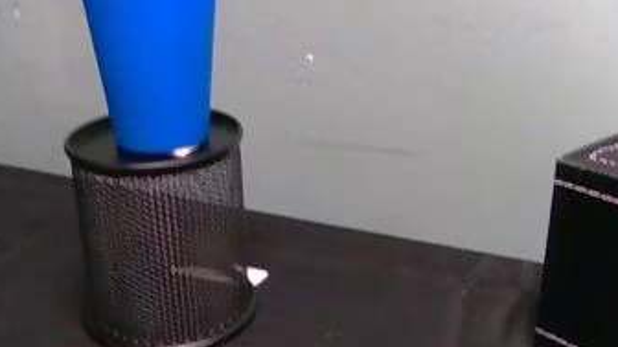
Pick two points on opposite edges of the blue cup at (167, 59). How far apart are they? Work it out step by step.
True size ≈ 5.1 cm
Edges: (96, 59), (212, 59)
Apparent size = 212 - 96 = 116 px
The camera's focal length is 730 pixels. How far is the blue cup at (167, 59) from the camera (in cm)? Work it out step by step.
Depth = focal length * true size / apparent size = 730 * 5.1 / 116 = 32.1 cm
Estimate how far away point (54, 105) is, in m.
0.948
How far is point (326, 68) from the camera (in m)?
0.728
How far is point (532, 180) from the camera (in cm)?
65.9
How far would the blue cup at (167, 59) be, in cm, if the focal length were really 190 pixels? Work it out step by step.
Depth = focal length * true size / apparent size = 190 * 5.1 / 116 = 8.4 cm
